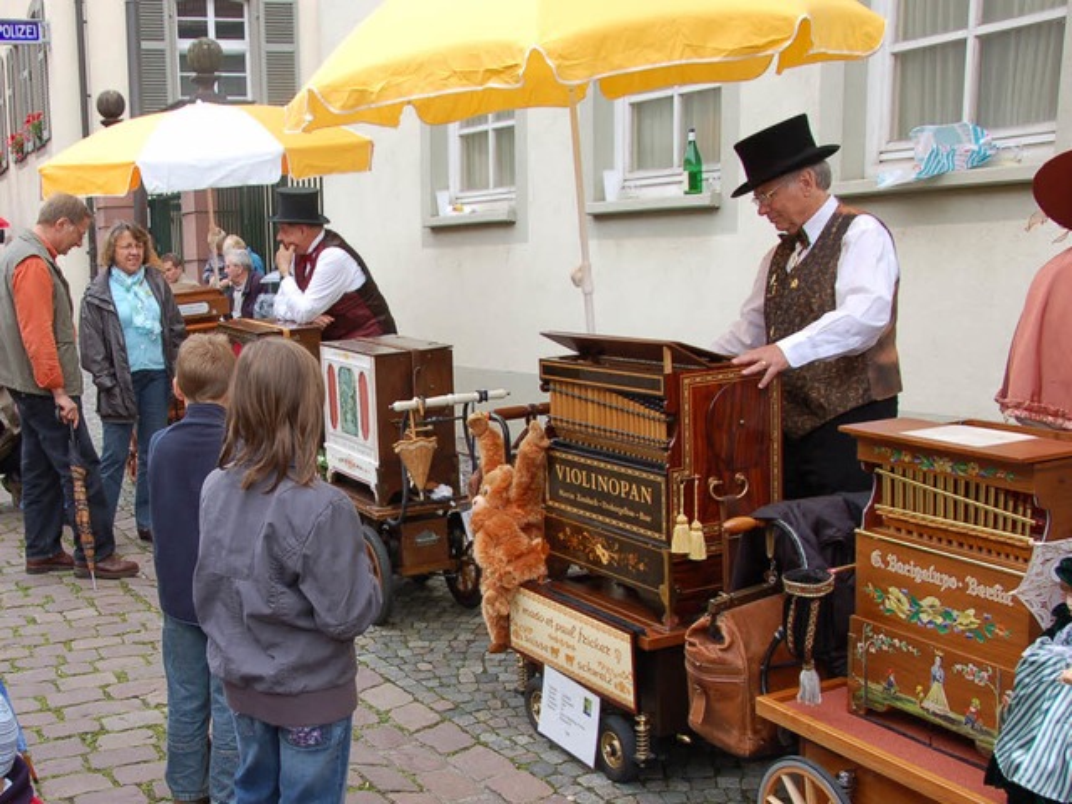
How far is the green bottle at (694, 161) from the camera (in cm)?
701.2
